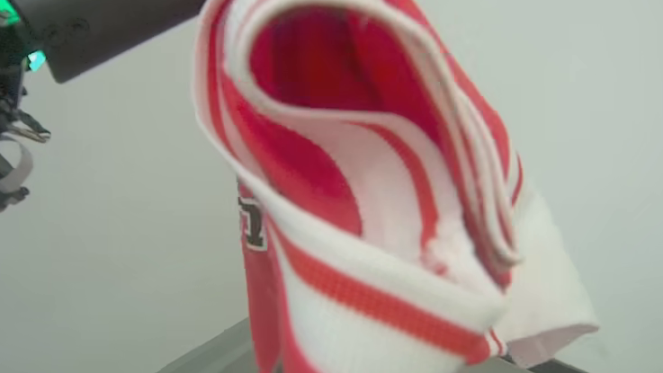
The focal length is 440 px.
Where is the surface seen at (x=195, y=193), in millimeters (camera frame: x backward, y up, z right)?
(-808, -14, -242)

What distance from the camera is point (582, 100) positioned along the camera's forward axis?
0.65m

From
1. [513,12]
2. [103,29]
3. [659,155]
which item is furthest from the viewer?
[513,12]

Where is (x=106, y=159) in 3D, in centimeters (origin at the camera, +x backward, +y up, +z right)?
(-68.6, 4.0, -33.9)

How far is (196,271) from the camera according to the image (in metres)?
0.84

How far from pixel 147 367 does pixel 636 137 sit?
0.88m

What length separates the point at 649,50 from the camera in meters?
0.58

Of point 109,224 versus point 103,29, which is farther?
point 109,224

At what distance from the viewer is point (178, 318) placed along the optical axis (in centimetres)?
83.5

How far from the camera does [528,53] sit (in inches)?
27.13

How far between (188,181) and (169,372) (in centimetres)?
39.8

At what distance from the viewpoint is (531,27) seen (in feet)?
2.22

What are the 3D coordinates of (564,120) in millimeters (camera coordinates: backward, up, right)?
(-673, 98, 349)

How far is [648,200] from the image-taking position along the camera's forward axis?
0.62m

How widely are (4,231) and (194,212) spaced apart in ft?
0.94

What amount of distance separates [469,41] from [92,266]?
27.67 inches

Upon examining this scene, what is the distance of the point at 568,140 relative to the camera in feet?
2.21

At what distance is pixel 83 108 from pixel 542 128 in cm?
68.2

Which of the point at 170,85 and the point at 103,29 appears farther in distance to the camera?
the point at 170,85

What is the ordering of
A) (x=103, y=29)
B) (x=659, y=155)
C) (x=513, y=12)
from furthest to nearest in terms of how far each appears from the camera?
(x=513, y=12), (x=659, y=155), (x=103, y=29)

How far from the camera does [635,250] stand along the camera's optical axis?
0.64m

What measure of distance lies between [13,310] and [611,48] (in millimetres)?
912
